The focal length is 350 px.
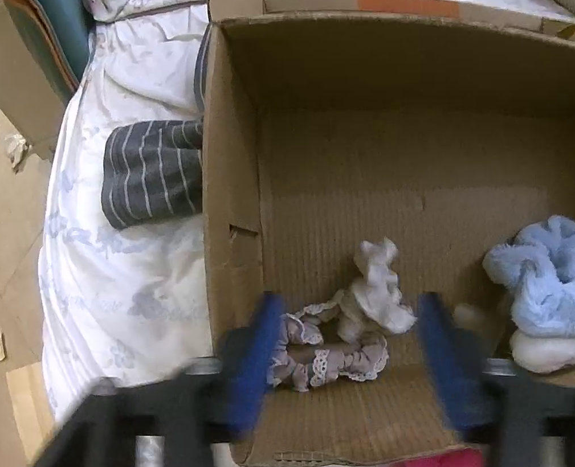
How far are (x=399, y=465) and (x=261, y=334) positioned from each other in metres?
0.164

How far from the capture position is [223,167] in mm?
141

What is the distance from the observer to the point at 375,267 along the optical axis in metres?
0.193

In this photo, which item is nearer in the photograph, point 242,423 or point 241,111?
point 242,423

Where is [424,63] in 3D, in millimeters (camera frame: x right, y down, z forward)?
(68, -87, 153)

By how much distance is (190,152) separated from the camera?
0.261 meters

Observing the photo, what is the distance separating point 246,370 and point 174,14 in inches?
19.29

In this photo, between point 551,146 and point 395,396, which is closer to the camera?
point 395,396

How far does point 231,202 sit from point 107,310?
0.529 feet

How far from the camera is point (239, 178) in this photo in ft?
0.554

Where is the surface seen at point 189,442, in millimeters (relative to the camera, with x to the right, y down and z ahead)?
(-21, 41, 59)

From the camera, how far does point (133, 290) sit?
24.5 centimetres

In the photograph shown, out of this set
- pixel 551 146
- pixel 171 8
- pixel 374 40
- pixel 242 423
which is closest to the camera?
pixel 242 423

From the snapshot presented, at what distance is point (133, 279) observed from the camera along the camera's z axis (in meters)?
0.248

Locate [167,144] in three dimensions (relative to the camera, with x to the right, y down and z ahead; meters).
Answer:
(-0.100, -0.070, 0.270)

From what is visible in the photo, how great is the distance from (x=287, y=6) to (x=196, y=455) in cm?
32.1

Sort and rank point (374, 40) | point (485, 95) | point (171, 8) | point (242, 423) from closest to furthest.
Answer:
point (242, 423) < point (374, 40) < point (485, 95) < point (171, 8)

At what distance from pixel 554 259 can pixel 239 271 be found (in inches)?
7.53

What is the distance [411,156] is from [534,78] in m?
0.098

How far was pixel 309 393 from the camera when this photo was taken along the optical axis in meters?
0.190

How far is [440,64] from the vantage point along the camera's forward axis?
0.497 ft

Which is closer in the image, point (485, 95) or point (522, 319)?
point (522, 319)

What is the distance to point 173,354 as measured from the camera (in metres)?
0.224
